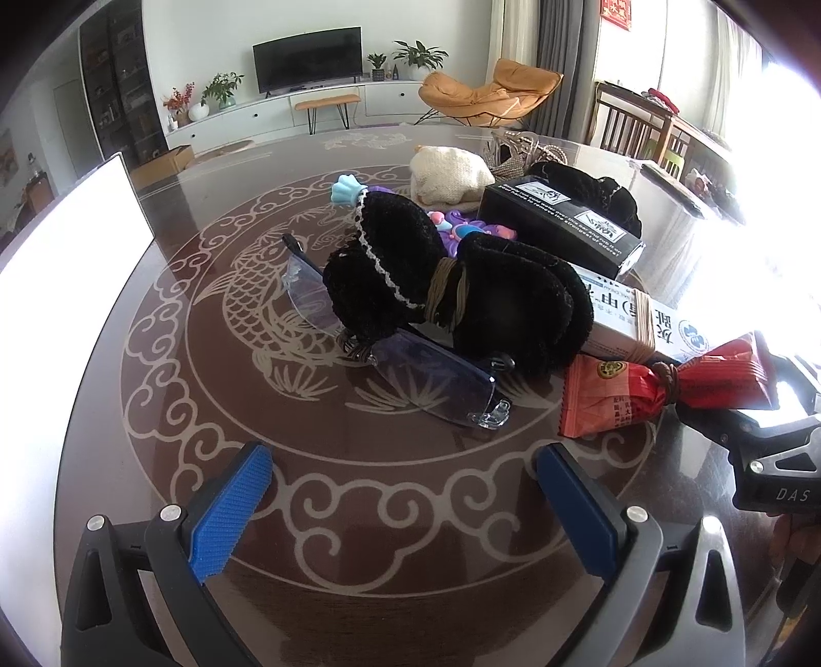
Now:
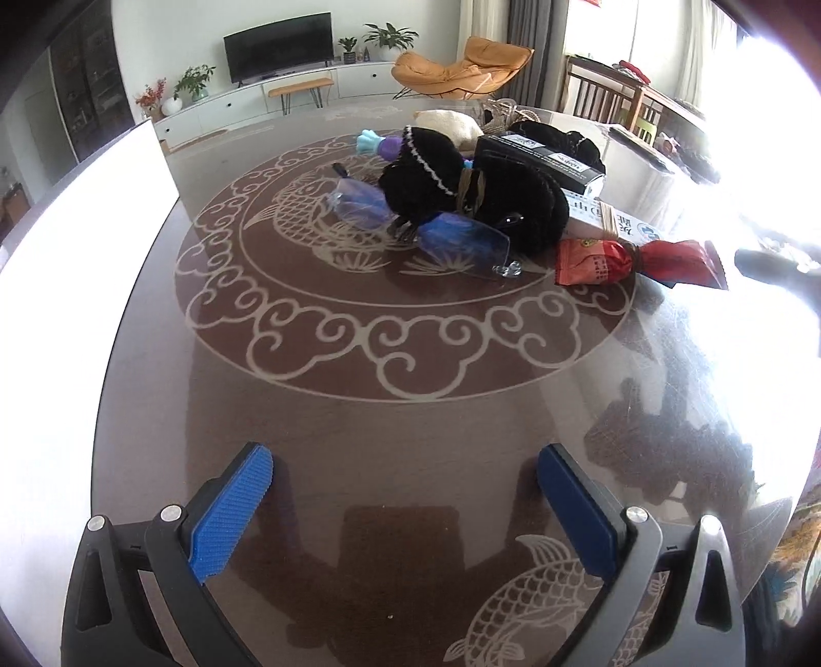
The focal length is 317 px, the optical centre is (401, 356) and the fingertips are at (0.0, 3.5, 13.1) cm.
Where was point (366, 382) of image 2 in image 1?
[282, 559]
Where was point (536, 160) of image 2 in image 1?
[558, 225]
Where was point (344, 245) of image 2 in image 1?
[287, 351]
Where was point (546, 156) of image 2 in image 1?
[571, 218]
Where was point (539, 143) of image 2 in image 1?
[563, 196]
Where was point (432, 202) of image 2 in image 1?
[392, 318]
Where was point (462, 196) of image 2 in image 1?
[433, 307]
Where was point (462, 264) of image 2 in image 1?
[429, 397]
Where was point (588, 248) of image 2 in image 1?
[608, 380]
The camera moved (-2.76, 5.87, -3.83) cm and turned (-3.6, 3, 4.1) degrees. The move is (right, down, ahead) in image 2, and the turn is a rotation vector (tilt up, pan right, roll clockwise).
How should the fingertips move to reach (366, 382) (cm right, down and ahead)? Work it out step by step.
Match in image 1: (282, 559)
Lens distortion: too large to triangulate
Depth by eye ~ 13.1 cm
Right of the camera = (x - centre x) * depth / focal length = (366 - 401) * 13.1 / 317 = -1.4 cm
Down from the camera = (y - centre y) * depth / focal length = (382 - 356) * 13.1 / 317 = 1.1 cm
From the fingertips = (right, down, depth) - fingertips = (-1.4, 1.1, 13.1) - (0.0, 3.5, 13.1) = (-1.4, -2.4, 0.0) cm
Between the fingers? no
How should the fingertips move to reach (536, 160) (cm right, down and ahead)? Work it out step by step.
Match in image 1: (558, 225)
Lens distortion: too large to triangulate
Depth by eye ~ 19.1 cm
Right of the camera ~ 10.3 cm
Down from the camera ~ -14.9 cm
From the fingertips = (right, down, depth) - fingertips = (10.3, -14.9, 19.1) - (0.0, 3.5, 13.1) = (10.3, -18.4, 6.0) cm
Between the fingers? no
